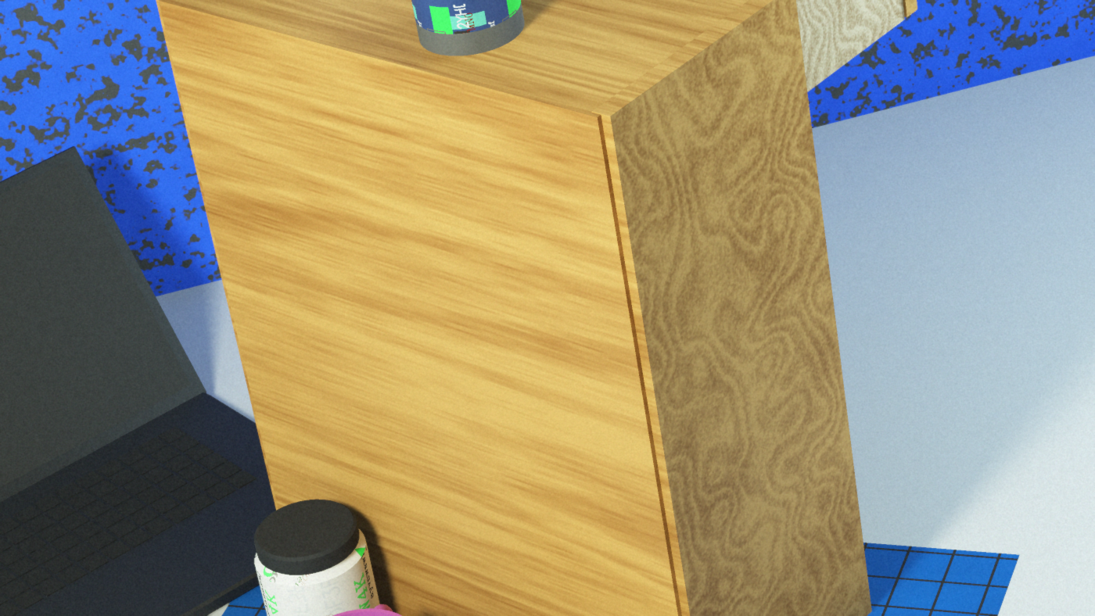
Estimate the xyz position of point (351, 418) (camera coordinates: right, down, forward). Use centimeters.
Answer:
(-13.1, 7.4, 221.3)

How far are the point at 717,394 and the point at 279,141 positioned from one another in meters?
0.325

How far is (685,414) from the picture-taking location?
2024 millimetres

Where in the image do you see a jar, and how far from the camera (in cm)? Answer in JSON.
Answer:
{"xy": [314, 560], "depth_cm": 220.7}

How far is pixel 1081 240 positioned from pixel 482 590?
66.0 cm

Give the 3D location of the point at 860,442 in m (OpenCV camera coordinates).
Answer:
(0.229, 0.099, 2.421)

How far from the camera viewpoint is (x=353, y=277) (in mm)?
2131

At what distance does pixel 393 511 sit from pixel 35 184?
19.63 inches

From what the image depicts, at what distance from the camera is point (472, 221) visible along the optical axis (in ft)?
6.631

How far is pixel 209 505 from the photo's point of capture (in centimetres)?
245.7

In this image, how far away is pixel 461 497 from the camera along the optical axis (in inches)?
85.59

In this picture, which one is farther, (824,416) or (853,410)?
(853,410)

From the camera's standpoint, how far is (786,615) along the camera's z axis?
7.108 ft

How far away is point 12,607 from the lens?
238.2 cm

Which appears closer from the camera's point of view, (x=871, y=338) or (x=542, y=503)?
(x=542, y=503)

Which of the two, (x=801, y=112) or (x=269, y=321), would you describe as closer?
(x=801, y=112)

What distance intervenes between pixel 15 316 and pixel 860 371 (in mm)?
646

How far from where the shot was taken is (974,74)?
112.12 inches
